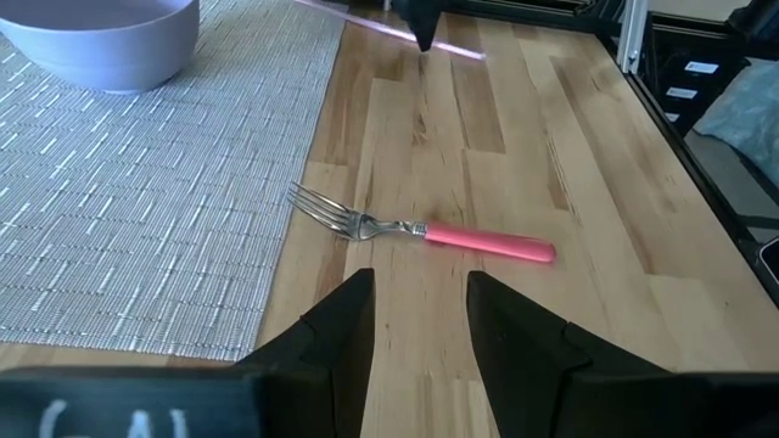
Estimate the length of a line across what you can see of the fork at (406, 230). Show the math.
True size ≈ 19.2 cm
Opposite edges: (293, 205), (547, 262)
Size in the image = √((547 - 293)² + (262 - 205)²) = 260 px
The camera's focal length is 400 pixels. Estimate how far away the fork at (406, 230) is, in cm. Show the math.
Distance from the camera = focal length · true size / size in the image = 400 · 19.2 / 260 = 29.5 cm
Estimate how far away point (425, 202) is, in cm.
31.3
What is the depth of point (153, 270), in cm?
24.6
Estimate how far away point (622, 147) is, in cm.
39.6
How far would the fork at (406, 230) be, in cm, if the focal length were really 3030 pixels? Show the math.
Distance from the camera = focal length · true size / size in the image = 3030 · 19.2 / 260 = 223.8 cm
